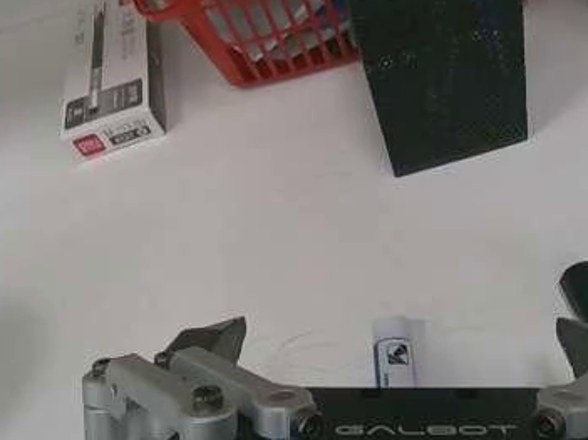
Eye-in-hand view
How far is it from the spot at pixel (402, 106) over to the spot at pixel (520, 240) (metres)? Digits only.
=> 0.08
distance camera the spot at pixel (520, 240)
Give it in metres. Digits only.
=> 0.29
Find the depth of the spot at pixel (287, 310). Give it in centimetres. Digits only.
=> 31
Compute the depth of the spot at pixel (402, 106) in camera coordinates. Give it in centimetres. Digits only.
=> 30
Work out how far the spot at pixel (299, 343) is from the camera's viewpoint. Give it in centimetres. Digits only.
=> 30
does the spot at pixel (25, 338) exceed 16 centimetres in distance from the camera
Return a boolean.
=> True
